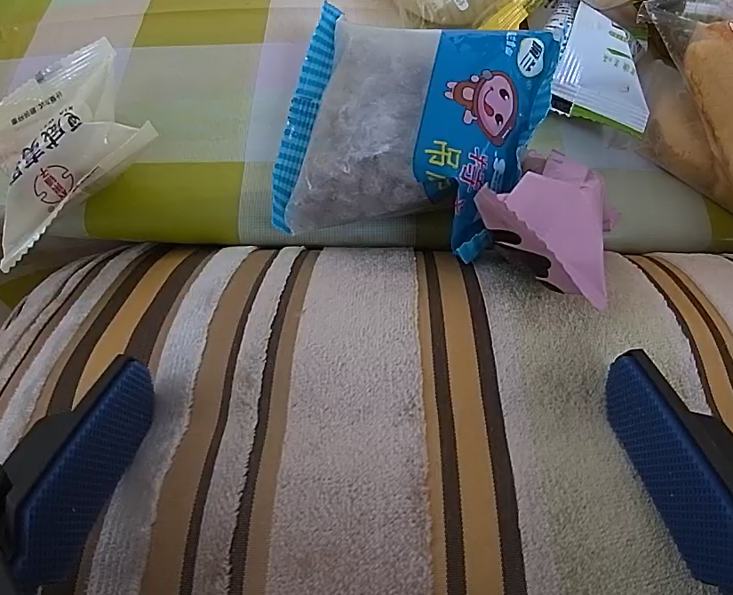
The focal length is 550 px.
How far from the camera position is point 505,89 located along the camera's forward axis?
138 mm

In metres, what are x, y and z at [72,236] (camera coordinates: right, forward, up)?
(-0.104, 0.173, 0.018)

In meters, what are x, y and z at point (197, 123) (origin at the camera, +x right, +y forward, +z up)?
(-0.061, 0.181, 0.060)

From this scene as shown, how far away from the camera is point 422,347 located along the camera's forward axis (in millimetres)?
118

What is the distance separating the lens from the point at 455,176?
0.433 feet

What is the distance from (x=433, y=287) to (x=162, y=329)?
6.9cm

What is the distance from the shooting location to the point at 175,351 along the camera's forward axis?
124mm

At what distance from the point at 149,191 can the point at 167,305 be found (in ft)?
0.17

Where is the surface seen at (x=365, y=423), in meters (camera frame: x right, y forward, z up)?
(0.000, 0.105, -0.025)

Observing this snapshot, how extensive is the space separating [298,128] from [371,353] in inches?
3.29

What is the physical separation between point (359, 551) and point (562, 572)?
1.37 inches

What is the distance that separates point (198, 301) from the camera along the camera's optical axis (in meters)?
0.14

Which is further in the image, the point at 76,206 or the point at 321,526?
the point at 76,206

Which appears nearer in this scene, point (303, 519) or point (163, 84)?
point (303, 519)

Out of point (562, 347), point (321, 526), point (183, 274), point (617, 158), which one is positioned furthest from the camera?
point (617, 158)

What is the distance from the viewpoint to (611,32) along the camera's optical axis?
0.17 m

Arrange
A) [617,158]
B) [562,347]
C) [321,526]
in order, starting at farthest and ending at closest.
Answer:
1. [617,158]
2. [562,347]
3. [321,526]

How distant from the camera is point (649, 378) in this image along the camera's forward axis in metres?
0.09

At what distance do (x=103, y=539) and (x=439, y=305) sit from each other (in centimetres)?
9.0

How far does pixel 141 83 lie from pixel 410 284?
135 mm

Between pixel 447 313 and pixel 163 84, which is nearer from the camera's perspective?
pixel 447 313

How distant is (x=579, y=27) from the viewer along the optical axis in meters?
0.17

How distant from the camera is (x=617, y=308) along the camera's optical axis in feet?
0.42
